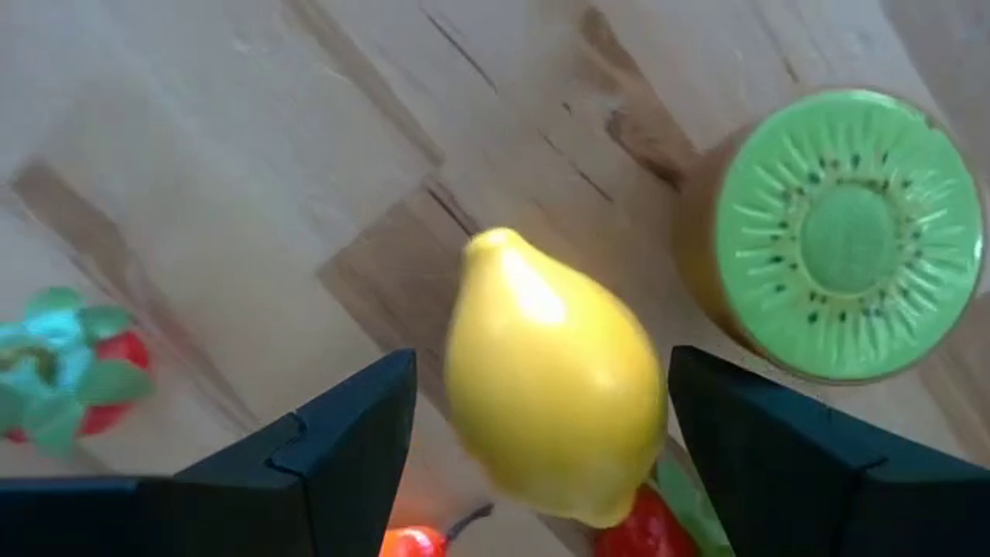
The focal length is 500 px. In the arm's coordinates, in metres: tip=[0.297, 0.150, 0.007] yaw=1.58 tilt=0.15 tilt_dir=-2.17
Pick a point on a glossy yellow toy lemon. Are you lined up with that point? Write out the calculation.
Glossy yellow toy lemon: at (553, 398)
Spot straight below the gripper: (553, 362)
Gap right in the image ≈ 0.001 m
Gap up in the image ≈ 0.006 m, ignoring height (the point only appears below the landing spot because of the viewpoint)
Image right, in the arm's axes = (cos(yaw), sin(yaw)) = (cos(1.58), sin(1.58)) = (-0.009, 1.000)
Image up, in the arm's axes = (-sin(yaw), cos(yaw)) = (-1.000, -0.009)
Move = gap right × image right + gap up × image up = 0.001 × (-0.009, 1.000) + 0.006 × (-1.000, -0.009) = (-0.006, 0.001) m
New position = tip + move = (0.297, 0.150) + (-0.006, 0.001) = (0.291, 0.151) m
Length of the move = √((-0.006)² + 0.001²) = 0.006 m
Lined up (within 0.02 m)? 0.006 < 0.02, so yes
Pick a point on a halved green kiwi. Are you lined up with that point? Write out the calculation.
Halved green kiwi: at (843, 232)
Spot straight below the gripper: (553, 362)
Gap right in the image ≈ 0.047 m
Gap up in the image ≈ 0.033 m
Image right, in the arm's axes = (cos(yaw), sin(yaw)) = (cos(1.58), sin(1.58)) = (-0.009, 1.000)
Image up, in the arm's axes = (-sin(yaw), cos(yaw)) = (-1.000, -0.009)
Move = gap right × image right + gap up × image up = 0.047 × (-0.009, 1.000) + 0.033 × (-1.000, -0.009) = (-0.033, 0.047) m
New position = tip + move = (0.297, 0.150) + (-0.033, 0.047) = (0.264, 0.197) m
Length of the move = √((-0.033)² + 0.047²) = 0.057 m
Lined up (within 0.02 m)? 0.057 ≥ 0.02, so no
